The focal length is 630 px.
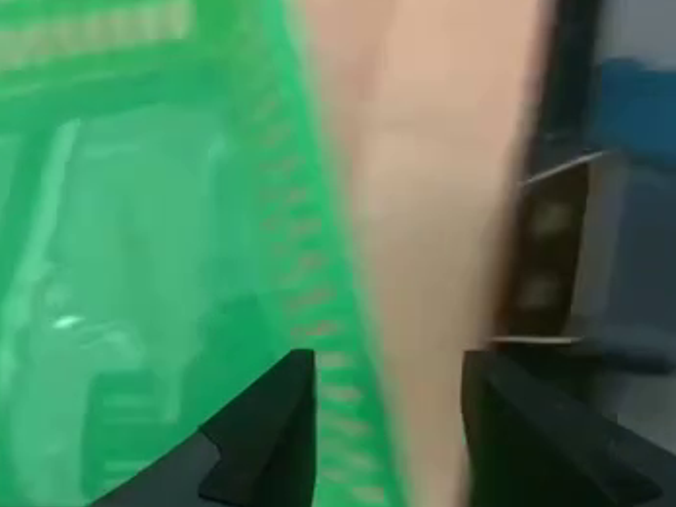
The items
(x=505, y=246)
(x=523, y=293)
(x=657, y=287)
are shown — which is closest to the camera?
(x=657, y=287)

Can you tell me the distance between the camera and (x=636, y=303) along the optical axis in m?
0.128

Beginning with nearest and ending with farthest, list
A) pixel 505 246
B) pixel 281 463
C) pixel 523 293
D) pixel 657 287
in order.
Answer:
1. pixel 281 463
2. pixel 657 287
3. pixel 523 293
4. pixel 505 246

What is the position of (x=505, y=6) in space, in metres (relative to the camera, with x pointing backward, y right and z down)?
(-0.189, 0.049, -0.073)

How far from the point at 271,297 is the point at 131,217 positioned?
4.3 cm

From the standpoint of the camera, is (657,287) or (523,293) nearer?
(657,287)

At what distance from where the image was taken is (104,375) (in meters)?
0.162

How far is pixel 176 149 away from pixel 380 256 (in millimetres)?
63

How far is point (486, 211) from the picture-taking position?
18.0 centimetres

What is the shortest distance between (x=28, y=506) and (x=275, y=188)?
10.2 cm

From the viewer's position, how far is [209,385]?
0.540 ft

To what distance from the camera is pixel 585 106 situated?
0.186 meters

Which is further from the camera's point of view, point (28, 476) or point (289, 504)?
point (28, 476)

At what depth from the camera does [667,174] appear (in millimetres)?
132

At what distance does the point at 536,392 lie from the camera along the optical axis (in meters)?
0.085

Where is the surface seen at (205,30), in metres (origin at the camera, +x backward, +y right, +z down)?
(-0.165, -0.035, -0.058)

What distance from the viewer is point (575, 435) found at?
72mm

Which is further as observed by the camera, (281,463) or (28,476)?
(28,476)

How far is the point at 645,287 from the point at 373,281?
6.9cm

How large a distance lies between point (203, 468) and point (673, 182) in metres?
0.114

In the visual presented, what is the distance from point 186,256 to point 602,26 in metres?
0.139

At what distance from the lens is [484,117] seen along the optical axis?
0.602 ft

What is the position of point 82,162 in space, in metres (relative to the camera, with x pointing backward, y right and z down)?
(-0.167, -0.068, -0.024)
